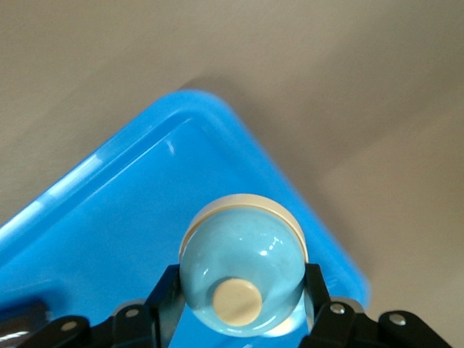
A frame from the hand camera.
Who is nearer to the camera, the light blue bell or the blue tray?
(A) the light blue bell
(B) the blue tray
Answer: A
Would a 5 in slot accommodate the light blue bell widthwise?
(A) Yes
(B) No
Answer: A
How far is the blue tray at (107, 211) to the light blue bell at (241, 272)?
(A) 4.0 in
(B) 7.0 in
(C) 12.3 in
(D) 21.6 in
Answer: B
